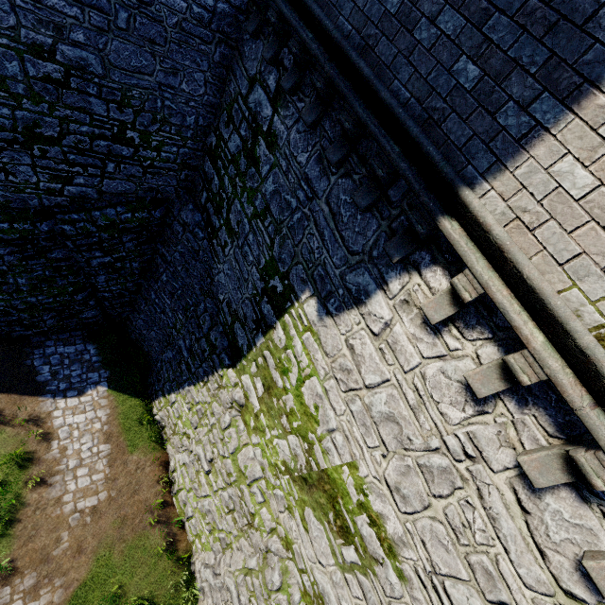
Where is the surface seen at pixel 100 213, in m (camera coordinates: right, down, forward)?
(-6.17, -2.73, 9.24)

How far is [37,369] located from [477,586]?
14.0m

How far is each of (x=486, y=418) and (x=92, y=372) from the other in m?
13.4

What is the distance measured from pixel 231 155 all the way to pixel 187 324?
18.9 ft

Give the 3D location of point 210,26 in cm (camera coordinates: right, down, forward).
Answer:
(-204, -610, 670)

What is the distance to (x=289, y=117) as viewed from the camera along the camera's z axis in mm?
5984

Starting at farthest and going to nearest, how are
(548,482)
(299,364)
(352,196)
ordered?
(299,364) → (352,196) → (548,482)

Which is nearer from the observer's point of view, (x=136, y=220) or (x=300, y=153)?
(x=300, y=153)

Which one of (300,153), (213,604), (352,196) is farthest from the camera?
(213,604)

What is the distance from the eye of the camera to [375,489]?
17.1 feet

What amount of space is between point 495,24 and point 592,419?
3711 millimetres

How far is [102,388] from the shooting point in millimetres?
11758

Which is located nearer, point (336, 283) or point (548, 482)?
point (548, 482)

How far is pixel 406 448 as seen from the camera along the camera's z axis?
4656 mm

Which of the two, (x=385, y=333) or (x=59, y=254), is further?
(x=59, y=254)

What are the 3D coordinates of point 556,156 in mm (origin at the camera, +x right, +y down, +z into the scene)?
(2186, -1258, 2605)

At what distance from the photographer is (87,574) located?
9125mm

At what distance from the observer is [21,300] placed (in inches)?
399

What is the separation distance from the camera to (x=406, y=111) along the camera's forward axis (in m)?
3.59

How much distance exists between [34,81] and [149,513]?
12667mm

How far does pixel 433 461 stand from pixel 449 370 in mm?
1423

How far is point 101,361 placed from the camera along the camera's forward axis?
40.1 feet

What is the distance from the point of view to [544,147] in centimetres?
266
